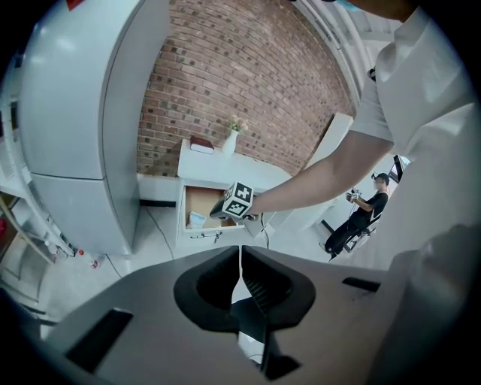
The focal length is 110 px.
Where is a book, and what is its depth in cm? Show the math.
Pixel: (201, 147)
Opposite edges: (189, 141), (213, 149)
Size in pixels = √((213 - 189)² + (149 - 141)²) = 25 px
Physical size ≈ 19.0 cm
Depth = focal length × physical size / size in pixels = 110 × 19.0 / 25 = 83.6 cm
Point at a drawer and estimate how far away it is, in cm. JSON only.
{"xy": [207, 201], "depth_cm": 78.1}
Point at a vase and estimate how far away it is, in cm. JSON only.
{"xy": [231, 140], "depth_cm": 100.8}
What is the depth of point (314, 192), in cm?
27.1
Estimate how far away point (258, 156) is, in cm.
148.4
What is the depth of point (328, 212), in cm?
260.8
